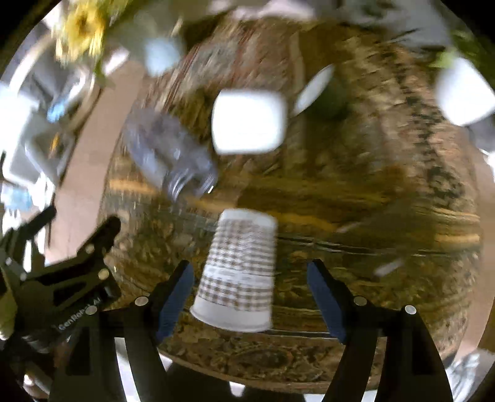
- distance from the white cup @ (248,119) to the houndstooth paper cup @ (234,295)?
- 0.156 meters
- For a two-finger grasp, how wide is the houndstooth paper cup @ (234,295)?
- 0.058 meters
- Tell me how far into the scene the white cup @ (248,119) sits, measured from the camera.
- 0.168 meters
